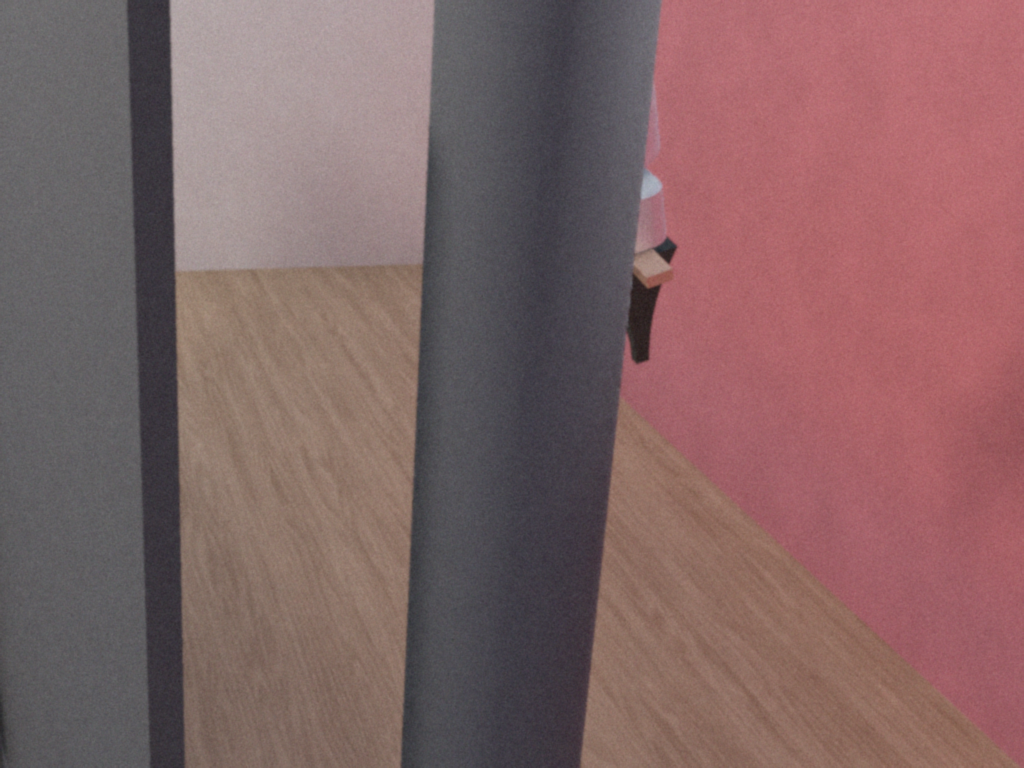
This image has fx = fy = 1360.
Seen from the camera, which is farther off, the spot at pixel <27, 756> or the spot at pixel <753, 224>? Answer: The spot at pixel <753, 224>.
How long would a straight line from the spot at pixel <544, 233> to the spot at pixel <753, 224> be in inches? Round it. Answer: Around 40 inches.
Which is further off, the spot at pixel <1012, 471> or the spot at pixel <539, 298>? Answer: The spot at pixel <1012, 471>.
What's the distance from my viewpoint to the spot at pixel <505, 390> in inches? Round it. Answer: Around 11 inches.
Estimate the distance that separates the spot at pixel <539, 298> and the spot at pixel <426, 503>. Measure in inches. Round it. Answer: Around 2 inches.
Report the depth value at the spot at pixel <426, 503>. Measure in inches. Round it. Answer: Around 11 inches.
Estimate how far the spot at pixel <1012, 471> lies from the spot at pixel <27, 756> in the physical scene. Measure in inches. Round it. Answer: Around 27 inches.
